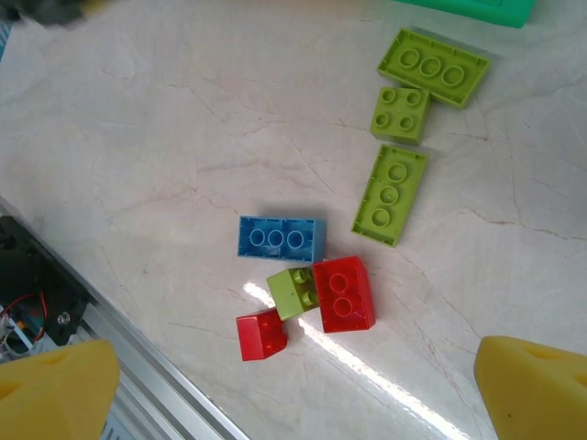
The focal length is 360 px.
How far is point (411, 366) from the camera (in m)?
0.24
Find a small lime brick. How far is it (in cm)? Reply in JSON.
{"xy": [293, 291], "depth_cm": 24.6}
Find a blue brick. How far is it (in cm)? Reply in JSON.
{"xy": [282, 238], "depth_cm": 27.4}
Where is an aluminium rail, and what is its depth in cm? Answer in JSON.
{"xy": [138, 368], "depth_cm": 35.0}
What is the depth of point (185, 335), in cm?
32.6
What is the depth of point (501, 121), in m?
0.22
